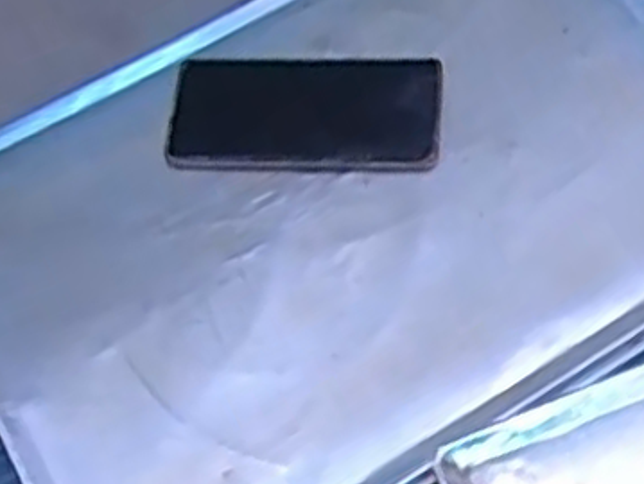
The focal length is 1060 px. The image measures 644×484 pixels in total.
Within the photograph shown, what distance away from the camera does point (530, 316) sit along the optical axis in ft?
1.81

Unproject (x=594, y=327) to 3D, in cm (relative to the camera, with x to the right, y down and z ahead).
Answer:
(14.3, 4.5, 54.5)

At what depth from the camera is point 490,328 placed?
55.4 cm

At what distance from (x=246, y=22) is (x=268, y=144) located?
98mm

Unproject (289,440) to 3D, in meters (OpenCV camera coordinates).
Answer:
(-0.016, 0.101, 0.543)

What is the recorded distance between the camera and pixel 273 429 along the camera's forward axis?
545 millimetres

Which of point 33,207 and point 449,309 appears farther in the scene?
point 33,207

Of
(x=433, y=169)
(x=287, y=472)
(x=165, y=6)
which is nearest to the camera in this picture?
(x=287, y=472)

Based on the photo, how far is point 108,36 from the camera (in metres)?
0.67

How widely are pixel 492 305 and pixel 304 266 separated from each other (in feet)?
0.35

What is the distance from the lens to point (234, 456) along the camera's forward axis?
54.2 cm

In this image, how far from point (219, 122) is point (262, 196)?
0.06 metres

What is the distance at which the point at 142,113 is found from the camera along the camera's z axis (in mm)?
648

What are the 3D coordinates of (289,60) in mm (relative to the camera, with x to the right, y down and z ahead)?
(-20, -113, 657)

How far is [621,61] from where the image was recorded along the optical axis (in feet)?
2.00

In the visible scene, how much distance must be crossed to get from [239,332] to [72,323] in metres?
0.09

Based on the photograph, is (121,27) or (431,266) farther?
(121,27)

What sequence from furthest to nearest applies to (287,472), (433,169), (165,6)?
(165,6) → (433,169) → (287,472)

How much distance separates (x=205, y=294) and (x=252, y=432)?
84 millimetres

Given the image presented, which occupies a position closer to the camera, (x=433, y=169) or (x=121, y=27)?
(x=433, y=169)

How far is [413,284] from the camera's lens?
57.5 cm

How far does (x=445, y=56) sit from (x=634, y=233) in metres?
0.16

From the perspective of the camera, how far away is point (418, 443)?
52.9cm
